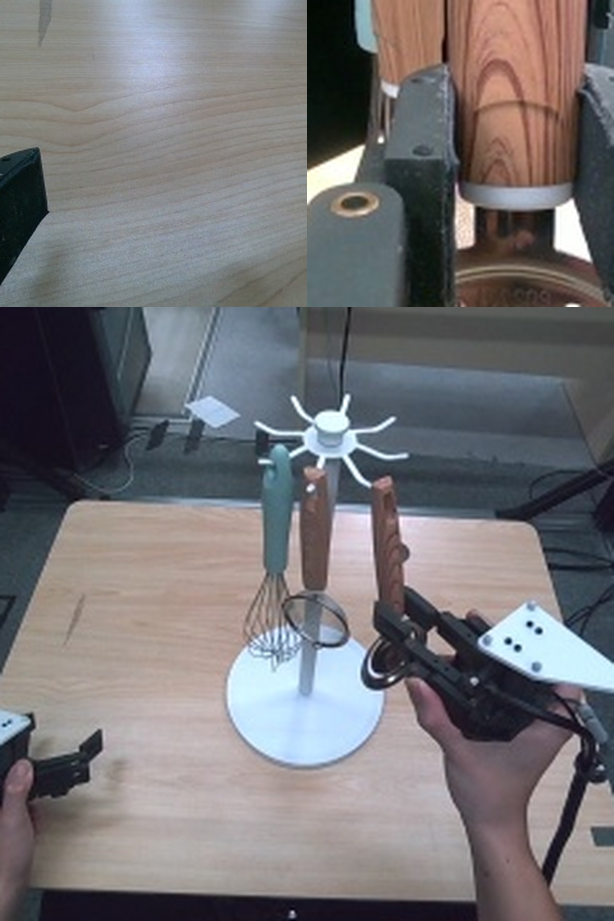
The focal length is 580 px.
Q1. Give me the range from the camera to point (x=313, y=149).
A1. 147.3 centimeters

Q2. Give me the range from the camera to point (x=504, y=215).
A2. 9.7 centimeters

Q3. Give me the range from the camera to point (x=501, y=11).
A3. 8.8 centimeters

